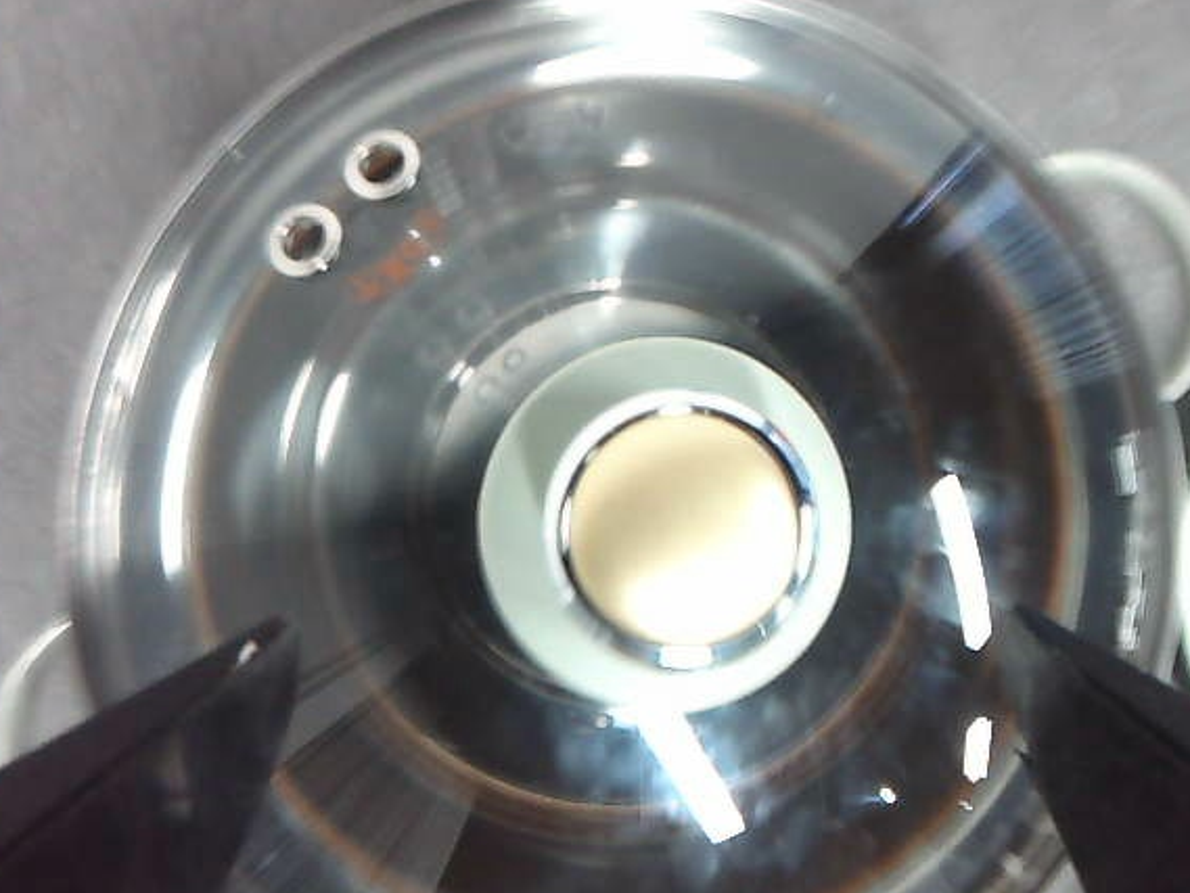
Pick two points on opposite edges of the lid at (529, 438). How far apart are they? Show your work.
Real size ≈ 24.2 cm
Opposite edges: (85, 436), (1170, 443)
Size in pixels = sqrt((1170 - 85)^2 + (443 - 436)^2) = 1085 px
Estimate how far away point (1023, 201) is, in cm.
22.6
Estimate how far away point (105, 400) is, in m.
0.201
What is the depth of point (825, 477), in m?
0.181
